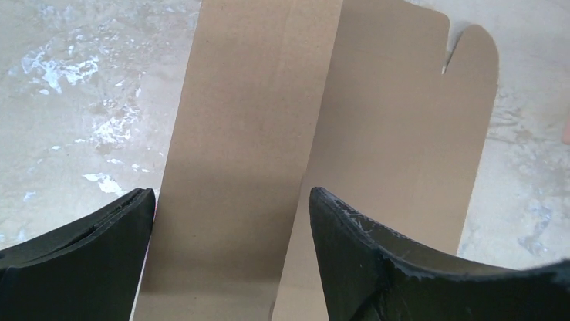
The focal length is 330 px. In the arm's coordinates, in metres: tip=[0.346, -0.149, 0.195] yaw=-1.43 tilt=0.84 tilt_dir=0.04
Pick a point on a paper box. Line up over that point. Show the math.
Paper box: pixel (247, 105)
Where the gripper would land: (230, 195)
Error right in the image ~ 0.007 m
Error up in the image ~ 0.039 m
Image right, in the arm's axes = (cos(yaw), sin(yaw)) = (cos(-1.43), sin(-1.43)) = (0.140, -0.990)
Image up, in the arm's axes = (-sin(yaw), cos(yaw)) = (0.990, 0.140)
Move = error right * image right + error up * image up = 0.007 * (0.140, -0.990) + 0.039 * (0.990, 0.140) = (0.040, -0.001) m
Target = tip + move = (0.346, -0.149) + (0.040, -0.001) = (0.386, -0.150) m
Length of the move = sqrt(0.040**2 + (-0.001)**2) = 0.040 m
Lined up before moving (within 0.02 m)? 0.040 >= 0.02, so no
